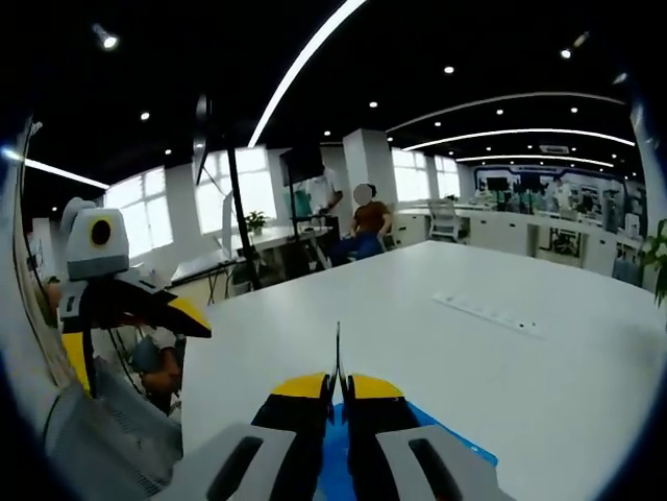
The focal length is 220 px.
In camera coordinates, the spot at pixel (458,233) has a depth of 245 centimetres.
The depth of the spot at pixel (270,127) is 331 centimetres.
Measured from the camera, the spot at pixel (182,301) is 18 centimetres away.
From the lens, the spot at pixel (470,277) is about 59 centimetres away.
The distance between the lens and the spot at pixel (294,177) is 185 centimetres.
